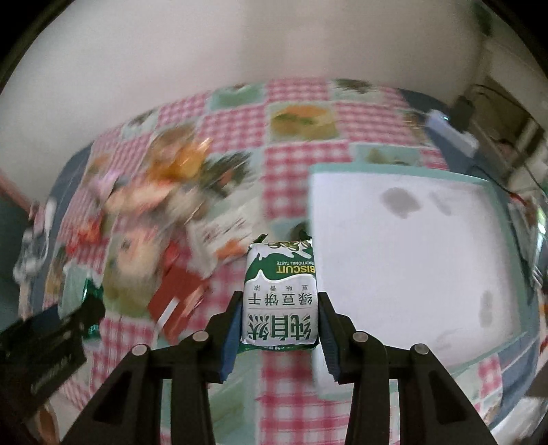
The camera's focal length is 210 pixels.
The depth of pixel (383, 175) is twenty-three centimetres.
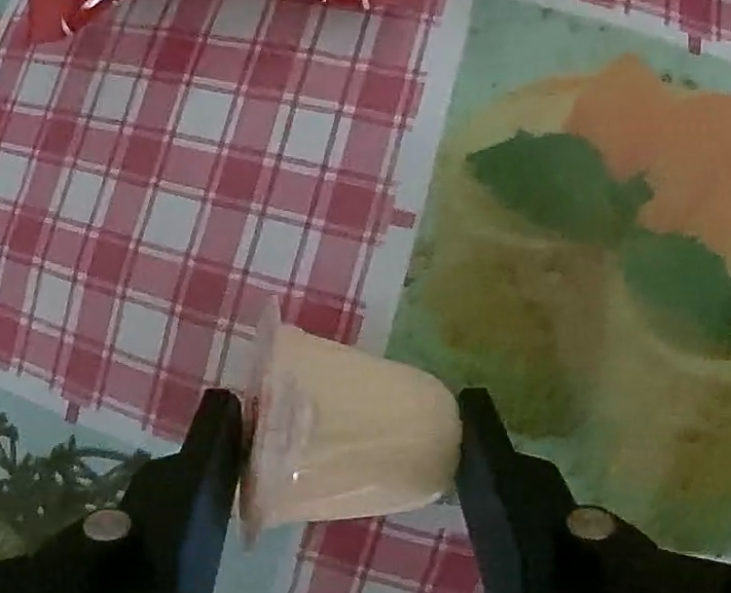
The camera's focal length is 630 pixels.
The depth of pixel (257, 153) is fourteen centimetres.
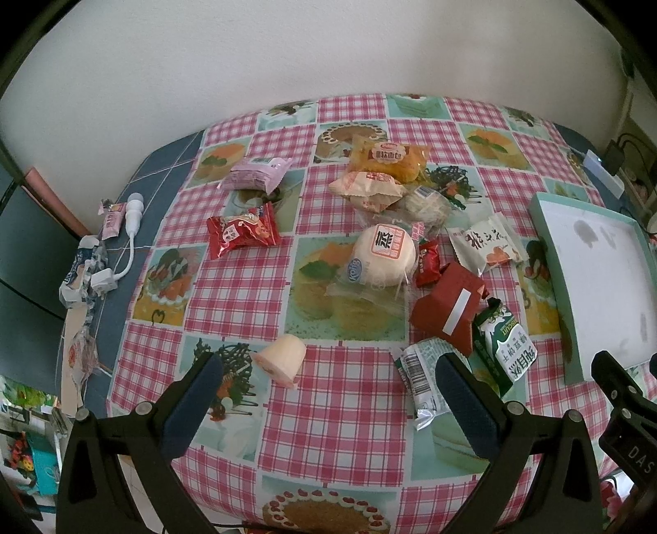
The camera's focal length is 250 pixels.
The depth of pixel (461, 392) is eight centimetres.
